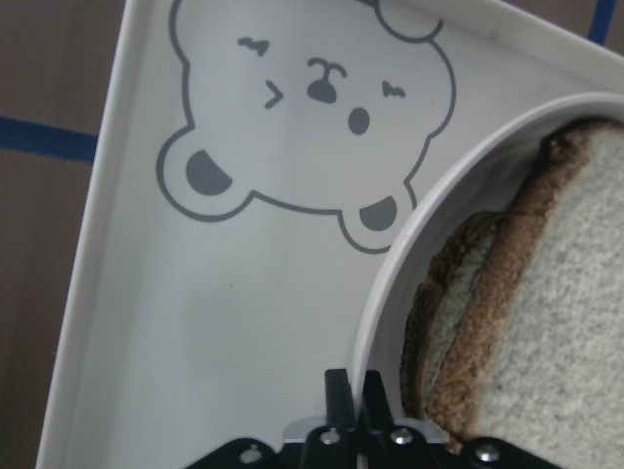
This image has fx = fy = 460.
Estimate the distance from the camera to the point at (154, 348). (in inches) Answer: Around 6.6 inches.
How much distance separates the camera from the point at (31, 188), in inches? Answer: Roughly 5.9 inches from the viewpoint.
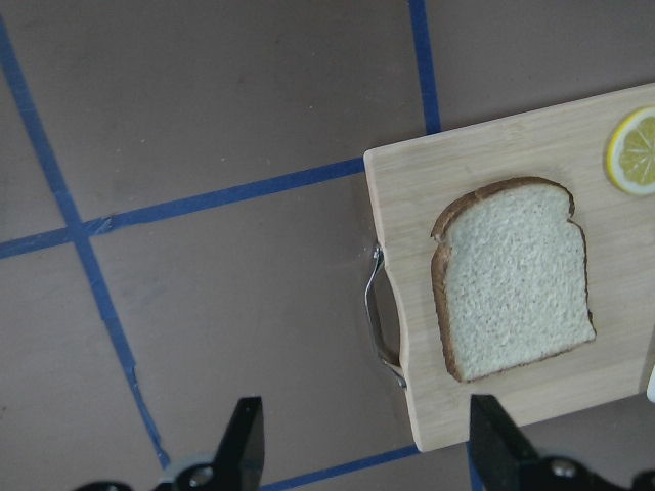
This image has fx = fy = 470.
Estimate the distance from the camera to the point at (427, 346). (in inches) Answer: Around 13.5 inches.
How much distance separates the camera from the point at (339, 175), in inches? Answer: Roughly 12.2 inches from the viewpoint.
